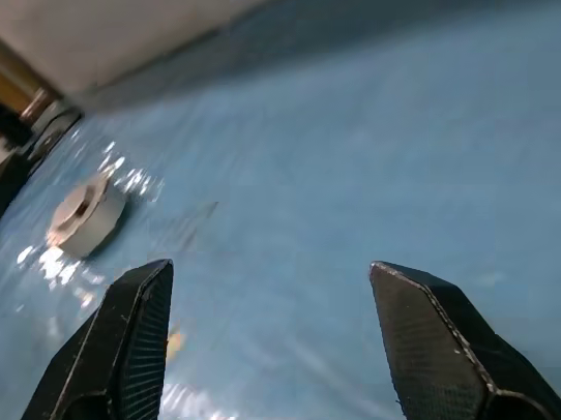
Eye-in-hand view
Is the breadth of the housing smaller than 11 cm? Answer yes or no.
Yes
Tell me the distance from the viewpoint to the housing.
39.3 cm
